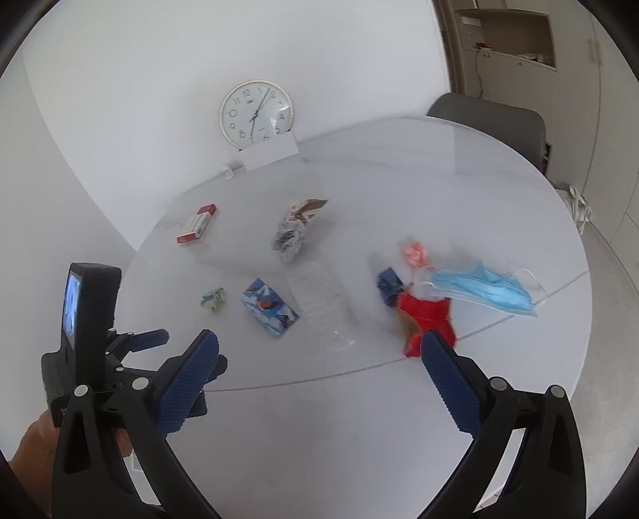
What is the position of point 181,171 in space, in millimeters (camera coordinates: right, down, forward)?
(-517, -341, 787)

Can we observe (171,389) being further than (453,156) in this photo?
No

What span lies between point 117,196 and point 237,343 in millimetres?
948

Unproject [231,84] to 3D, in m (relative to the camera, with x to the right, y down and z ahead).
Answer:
(-0.275, -0.557, 0.595)

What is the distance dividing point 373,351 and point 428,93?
2.922 ft

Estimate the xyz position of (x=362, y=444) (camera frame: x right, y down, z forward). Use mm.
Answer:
(48, 203, 215)

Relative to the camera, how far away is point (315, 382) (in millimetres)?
283

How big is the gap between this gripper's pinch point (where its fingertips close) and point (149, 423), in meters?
0.097

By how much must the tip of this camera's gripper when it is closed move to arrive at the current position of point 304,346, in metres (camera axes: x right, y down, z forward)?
(-0.020, 0.078, 0.191)

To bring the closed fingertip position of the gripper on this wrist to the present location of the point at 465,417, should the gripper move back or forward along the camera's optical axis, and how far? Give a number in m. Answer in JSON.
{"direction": "back", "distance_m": 0.069}

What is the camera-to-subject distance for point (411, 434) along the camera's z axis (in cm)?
20.6

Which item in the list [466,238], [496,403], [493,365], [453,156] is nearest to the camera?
[496,403]

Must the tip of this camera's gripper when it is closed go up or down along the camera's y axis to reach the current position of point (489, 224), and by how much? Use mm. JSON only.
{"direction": "up", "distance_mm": 100}

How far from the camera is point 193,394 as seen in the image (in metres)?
0.075

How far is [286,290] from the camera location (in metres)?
0.394

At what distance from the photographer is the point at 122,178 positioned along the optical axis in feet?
2.385

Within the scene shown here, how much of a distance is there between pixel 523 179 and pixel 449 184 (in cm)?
19.6

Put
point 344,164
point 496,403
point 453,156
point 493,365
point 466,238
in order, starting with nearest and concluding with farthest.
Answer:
point 496,403 < point 493,365 < point 466,238 < point 453,156 < point 344,164

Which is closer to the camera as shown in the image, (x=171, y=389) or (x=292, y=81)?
(x=171, y=389)

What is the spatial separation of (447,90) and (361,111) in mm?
361

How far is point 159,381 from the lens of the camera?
2.51 inches

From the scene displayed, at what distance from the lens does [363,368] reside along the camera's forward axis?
277mm

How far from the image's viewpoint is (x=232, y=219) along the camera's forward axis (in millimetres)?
597

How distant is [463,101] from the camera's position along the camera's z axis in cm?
62.5

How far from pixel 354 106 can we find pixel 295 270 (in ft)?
2.096

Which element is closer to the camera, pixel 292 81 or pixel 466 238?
pixel 466 238

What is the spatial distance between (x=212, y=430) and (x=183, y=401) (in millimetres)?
294
